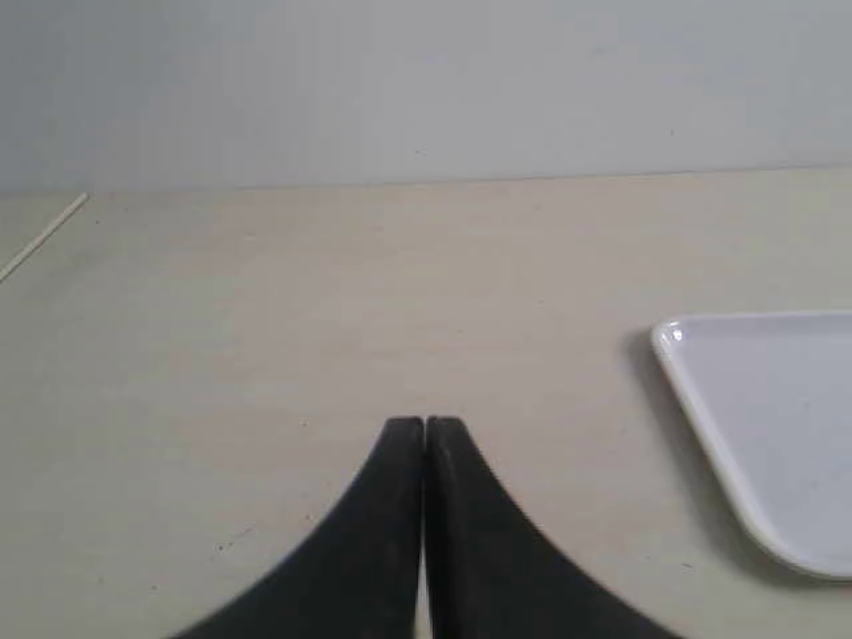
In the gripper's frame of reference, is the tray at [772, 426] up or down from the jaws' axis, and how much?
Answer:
It's 5.0 inches down.
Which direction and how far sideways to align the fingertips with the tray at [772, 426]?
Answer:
Maybe 7.5 inches right.
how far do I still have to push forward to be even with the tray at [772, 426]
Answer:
It's 8.4 inches.
